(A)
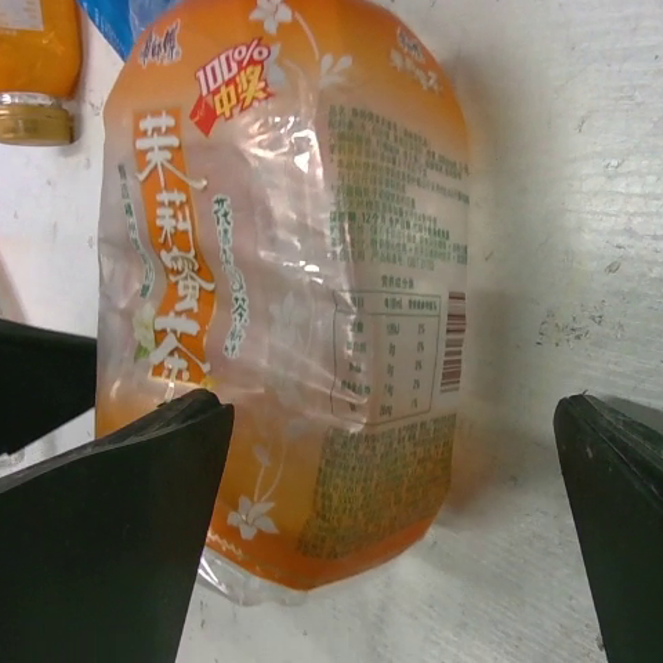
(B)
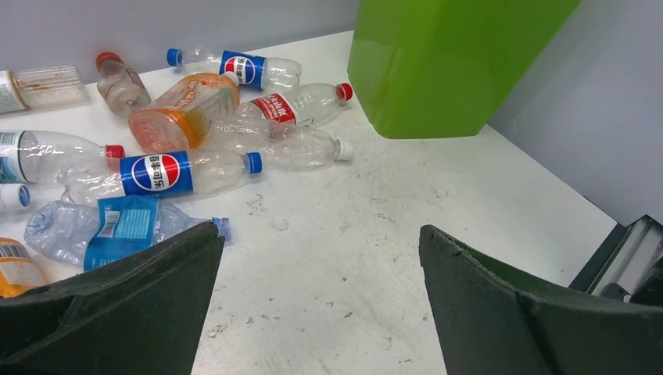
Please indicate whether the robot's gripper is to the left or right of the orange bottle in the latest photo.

right

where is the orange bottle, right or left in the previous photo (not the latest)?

left

